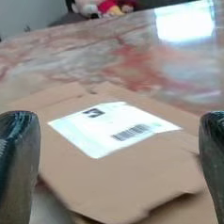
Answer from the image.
The spot at (143, 15) from the cardboard near (120, 163), distance, in millimetres? 714mm
Which is more close to camera, the spot at (143, 15) or the cardboard near (120, 163)? the cardboard near (120, 163)
Give the range difference of the spot at (210, 73) relative to the spot at (168, 118). (Unit: millimetres) 115mm
Can you tell how far the spot at (75, 195) is from the camera, in millimetres? 263mm
How far from the camera would you say the spot at (163, 146) is, in millimetres? 312mm
the camera and the spot at (12, 147) less than 50mm apart? True or false? false
Depth of the spot at (190, 194) from the viewer, in millimetres? 256mm
